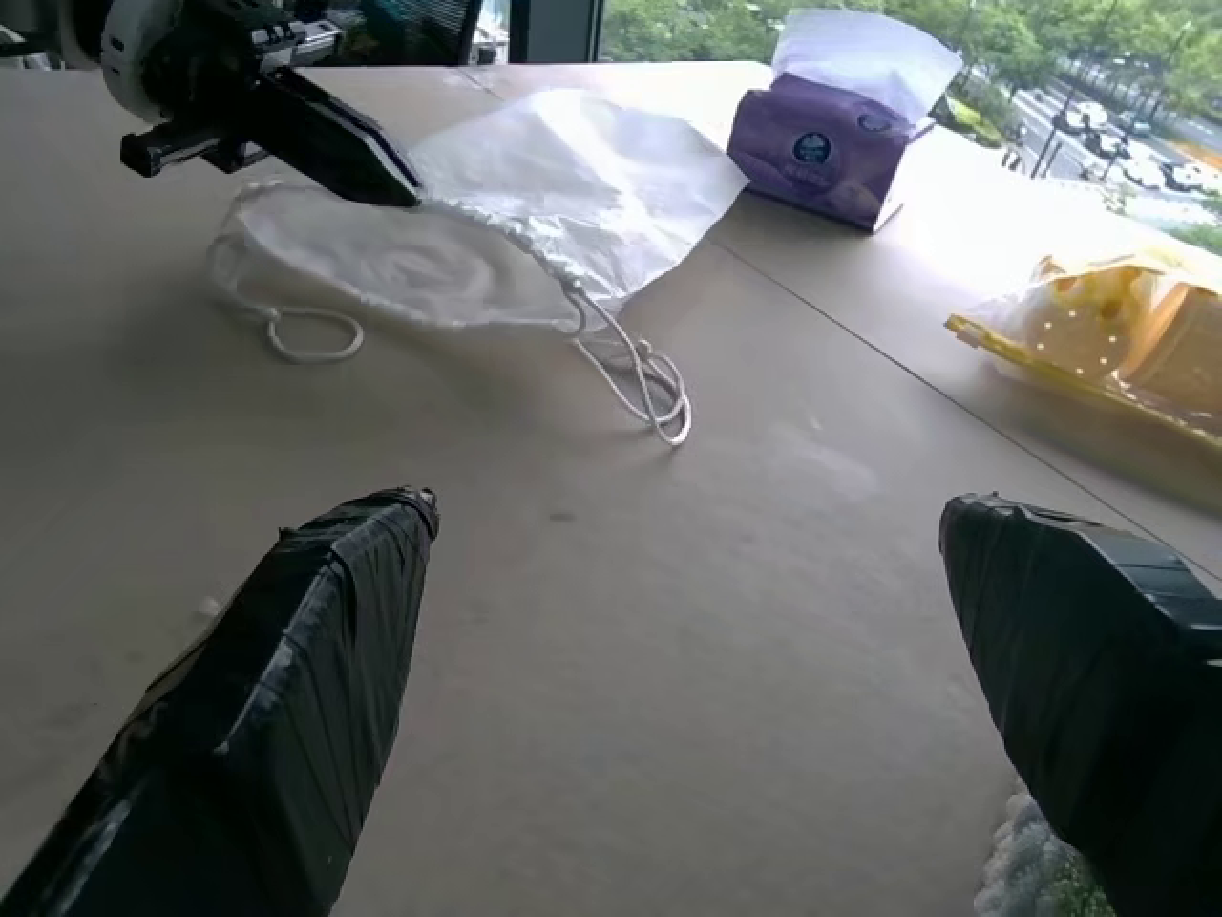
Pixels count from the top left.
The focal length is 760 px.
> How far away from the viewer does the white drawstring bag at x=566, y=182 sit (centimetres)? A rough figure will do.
approx. 39 cm
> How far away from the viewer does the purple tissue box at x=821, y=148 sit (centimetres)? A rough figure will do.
approx. 49 cm
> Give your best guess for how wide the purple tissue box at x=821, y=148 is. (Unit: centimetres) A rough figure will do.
approx. 8 cm
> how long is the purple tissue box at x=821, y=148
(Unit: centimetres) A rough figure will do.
approx. 12 cm
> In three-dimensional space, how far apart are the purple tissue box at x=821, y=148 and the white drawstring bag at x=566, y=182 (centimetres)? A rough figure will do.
approx. 20 cm
